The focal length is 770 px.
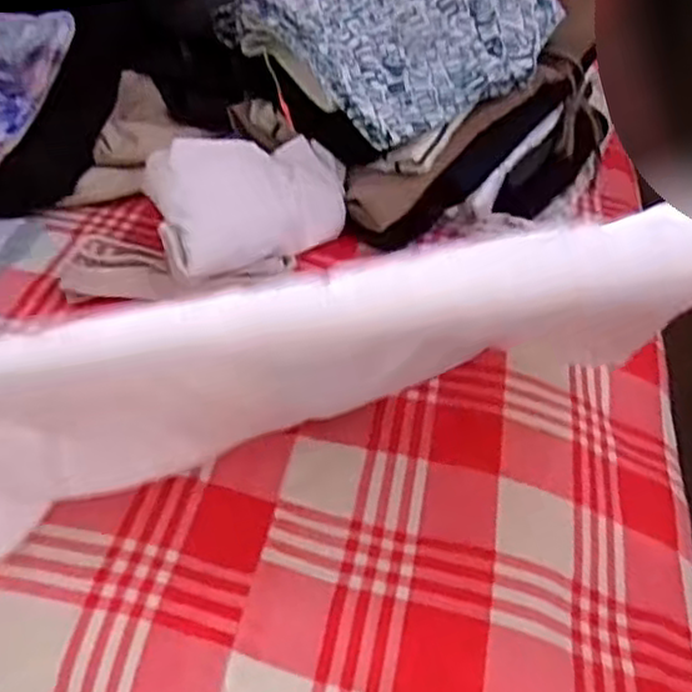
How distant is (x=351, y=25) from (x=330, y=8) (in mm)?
25

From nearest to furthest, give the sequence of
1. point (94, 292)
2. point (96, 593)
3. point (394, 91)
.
1. point (96, 593)
2. point (94, 292)
3. point (394, 91)

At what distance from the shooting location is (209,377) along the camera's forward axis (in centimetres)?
45.4

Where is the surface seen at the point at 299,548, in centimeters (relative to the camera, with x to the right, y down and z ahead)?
(-2.7, 11.8, 44.6)

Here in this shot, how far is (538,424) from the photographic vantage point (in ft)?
1.745

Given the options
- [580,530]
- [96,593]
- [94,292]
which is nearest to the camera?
[96,593]

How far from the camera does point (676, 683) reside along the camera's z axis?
0.436 m

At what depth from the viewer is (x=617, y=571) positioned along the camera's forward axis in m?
0.475

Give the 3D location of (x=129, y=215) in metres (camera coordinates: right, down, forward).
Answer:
(-0.186, -0.112, 0.678)

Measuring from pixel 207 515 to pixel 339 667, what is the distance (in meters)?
0.121

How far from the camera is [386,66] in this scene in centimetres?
64.8

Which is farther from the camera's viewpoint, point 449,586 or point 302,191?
point 302,191

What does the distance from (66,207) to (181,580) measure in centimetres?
37.2

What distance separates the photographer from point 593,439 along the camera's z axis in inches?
21.42

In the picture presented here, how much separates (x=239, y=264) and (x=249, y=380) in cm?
15.3

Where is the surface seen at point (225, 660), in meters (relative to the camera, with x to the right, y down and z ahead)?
(-0.064, 0.166, 0.405)

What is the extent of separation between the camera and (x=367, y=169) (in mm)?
665

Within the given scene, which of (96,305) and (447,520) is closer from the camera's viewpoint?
(447,520)

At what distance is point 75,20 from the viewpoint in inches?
27.06

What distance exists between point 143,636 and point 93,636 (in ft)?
0.086

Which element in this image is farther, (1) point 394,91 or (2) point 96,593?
(1) point 394,91

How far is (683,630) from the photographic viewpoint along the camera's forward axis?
1.537ft

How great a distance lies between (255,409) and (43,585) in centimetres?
15.2
